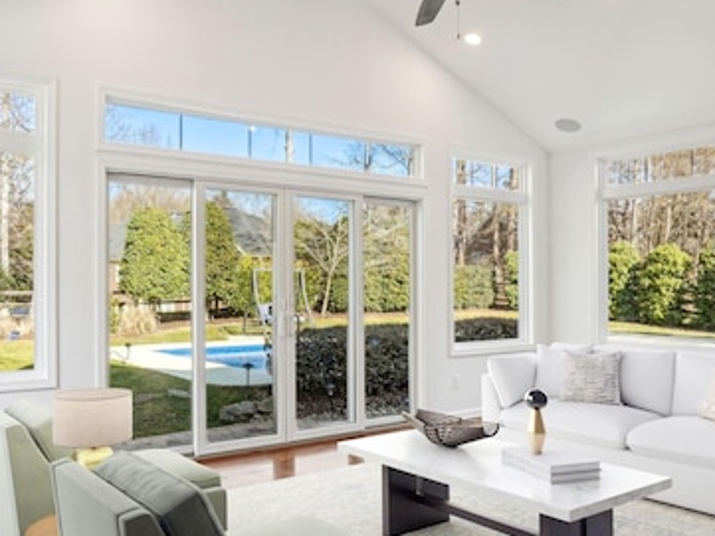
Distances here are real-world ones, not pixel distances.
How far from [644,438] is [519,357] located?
1.22 m

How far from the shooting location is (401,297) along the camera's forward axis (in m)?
6.71

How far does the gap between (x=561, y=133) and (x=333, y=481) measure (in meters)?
4.48

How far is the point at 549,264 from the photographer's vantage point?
25.7ft

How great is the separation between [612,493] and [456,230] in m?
4.37

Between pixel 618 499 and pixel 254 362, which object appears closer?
pixel 618 499

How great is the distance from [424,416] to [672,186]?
4316 millimetres

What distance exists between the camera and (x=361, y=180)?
6.33 m

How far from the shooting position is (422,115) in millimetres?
6844

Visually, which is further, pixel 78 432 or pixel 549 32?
pixel 549 32

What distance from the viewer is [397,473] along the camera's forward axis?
3707 millimetres

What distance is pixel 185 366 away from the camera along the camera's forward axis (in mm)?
5336

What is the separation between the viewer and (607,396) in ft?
16.6

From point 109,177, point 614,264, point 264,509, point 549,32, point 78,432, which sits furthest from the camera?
point 614,264

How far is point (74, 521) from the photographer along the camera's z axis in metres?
1.83

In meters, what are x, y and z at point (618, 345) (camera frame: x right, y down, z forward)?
(2.57, 0.78, 7.32)

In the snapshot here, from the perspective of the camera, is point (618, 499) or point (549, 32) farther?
point (549, 32)

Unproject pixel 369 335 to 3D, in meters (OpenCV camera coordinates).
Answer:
(0.10, 0.61, 6.44)

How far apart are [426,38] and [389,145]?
1.03 meters

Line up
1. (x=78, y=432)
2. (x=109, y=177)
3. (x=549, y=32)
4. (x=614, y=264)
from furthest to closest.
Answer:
(x=614, y=264) → (x=549, y=32) → (x=109, y=177) → (x=78, y=432)

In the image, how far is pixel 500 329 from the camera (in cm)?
753

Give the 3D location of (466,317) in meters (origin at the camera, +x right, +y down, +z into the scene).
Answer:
(1.07, 0.50, 7.23)

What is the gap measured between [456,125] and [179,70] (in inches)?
116
